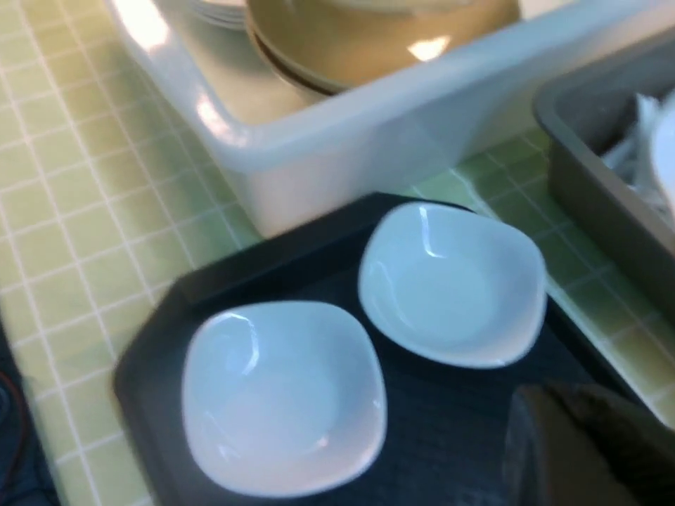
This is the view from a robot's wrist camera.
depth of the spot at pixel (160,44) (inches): 16
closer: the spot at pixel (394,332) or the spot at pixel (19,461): spot at pixel (394,332)
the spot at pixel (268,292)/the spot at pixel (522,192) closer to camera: spot at pixel (268,292)
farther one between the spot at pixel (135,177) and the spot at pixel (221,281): spot at pixel (135,177)
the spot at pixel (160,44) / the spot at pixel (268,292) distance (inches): 7
